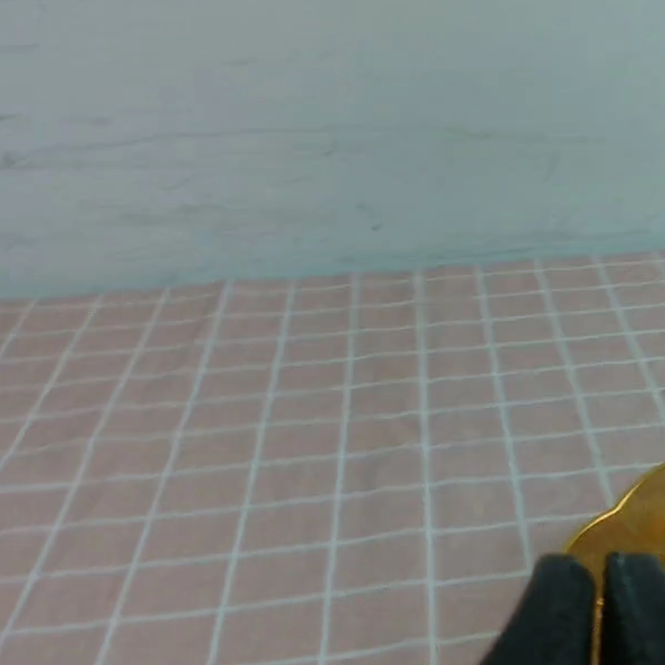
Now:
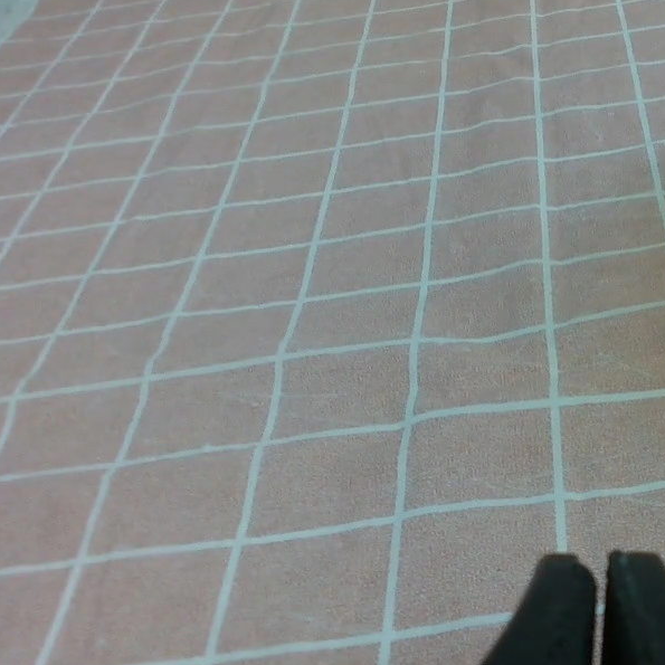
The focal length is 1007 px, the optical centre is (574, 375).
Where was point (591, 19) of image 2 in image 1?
[473, 389]
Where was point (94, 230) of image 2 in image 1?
[10, 587]
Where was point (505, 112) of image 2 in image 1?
[398, 479]
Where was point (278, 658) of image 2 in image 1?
out of view
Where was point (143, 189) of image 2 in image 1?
[58, 542]
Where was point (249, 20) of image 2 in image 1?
[163, 360]
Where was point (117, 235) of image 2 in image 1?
[33, 593]
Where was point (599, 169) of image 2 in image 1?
[479, 546]
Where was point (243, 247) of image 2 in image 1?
[155, 613]
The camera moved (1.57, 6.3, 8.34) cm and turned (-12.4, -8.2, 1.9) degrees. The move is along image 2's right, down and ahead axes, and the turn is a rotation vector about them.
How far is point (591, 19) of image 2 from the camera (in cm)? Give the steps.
Match in image 1: (473, 389)
Lens distortion: small
Without the rotation = (473, 389) rotated by (12.4, 8.2, -1.9) degrees = (614, 169)
Shift in y = 169 - 19 = 150 px
Pixels from centre = 169 - 375 = -206 px
Depth = (focal length × move down - pixels from centre × move ahead) / shift = (1007 × 6.3 - (-206) × 8.34) / 150 = (6344.1 - (-1718.04)) / 150 = 8062.14 / 150 = 53.7 cm
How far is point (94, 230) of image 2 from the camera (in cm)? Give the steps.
Match in image 1: (10, 587)
Lens distortion: small
Without the rotation = (10, 587) rotated by (12.4, 8.2, -1.9) degrees = (200, 374)
Shift in y = 374 - 230 = 144 px
Pixels from centre = 374 - 375 = -1 px
Depth = (focal length × move down - pixels from centre × move ahead) / shift = (1007 × 6.3 - (-1) × 8.34) / 144 = (6344.1 - (-8.34)) / 144 = 6352.44 / 144 = 44.1 cm
